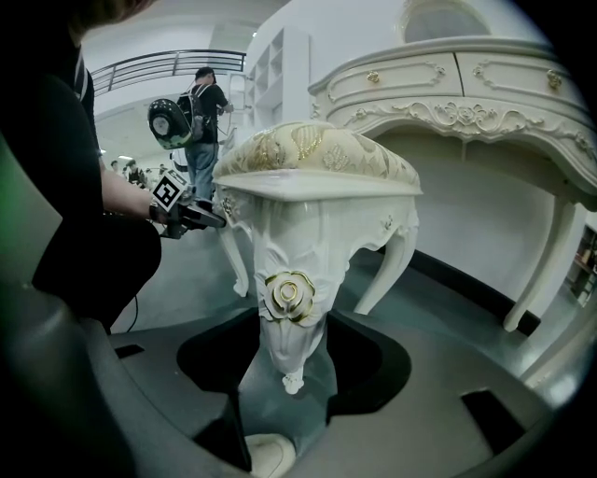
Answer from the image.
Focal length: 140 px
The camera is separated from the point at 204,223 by 320 mm.
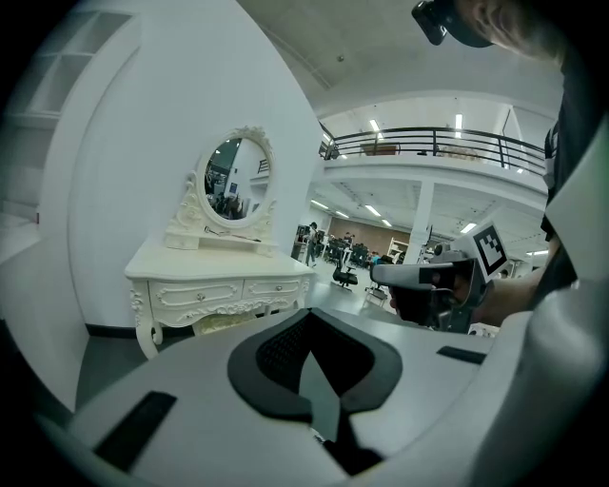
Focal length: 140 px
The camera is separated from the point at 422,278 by 147 mm.
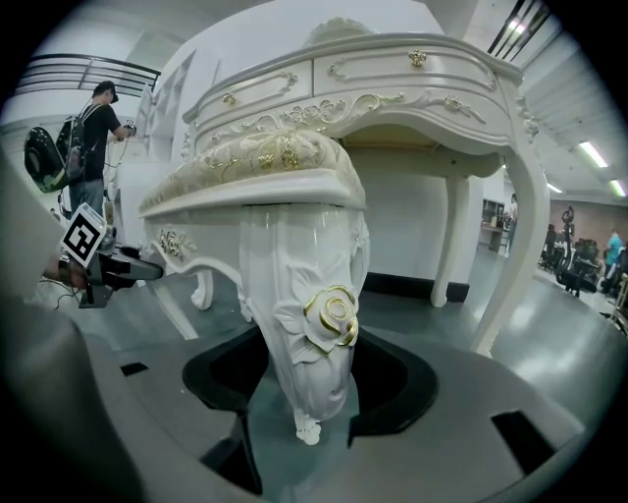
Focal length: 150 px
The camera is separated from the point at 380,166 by 482 mm.
